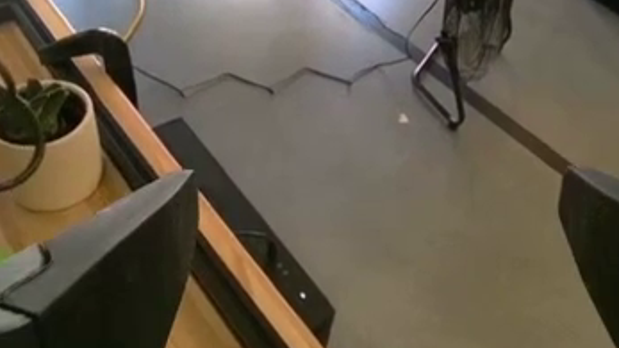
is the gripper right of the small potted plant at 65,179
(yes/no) yes
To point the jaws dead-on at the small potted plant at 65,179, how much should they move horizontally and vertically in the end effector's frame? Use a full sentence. The sideways and vertical offset from the gripper's axis to the small potted plant at 65,179 is 21.9 centimetres to the left and 16.4 centimetres down.
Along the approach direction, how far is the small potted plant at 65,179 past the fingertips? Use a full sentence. The remaining forward travel before the fingers are even with the small potted plant at 65,179 is 29.2 centimetres.
